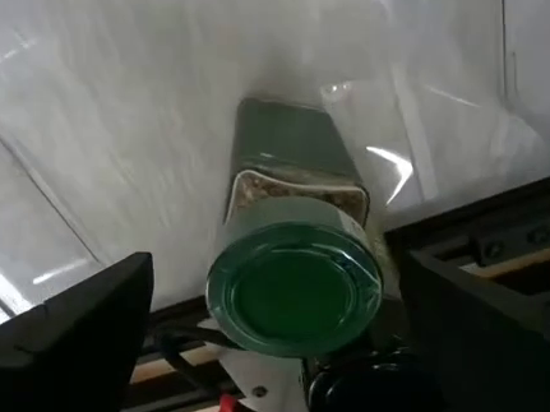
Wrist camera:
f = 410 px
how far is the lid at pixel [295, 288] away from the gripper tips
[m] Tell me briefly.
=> Distance is 0.007 meters.
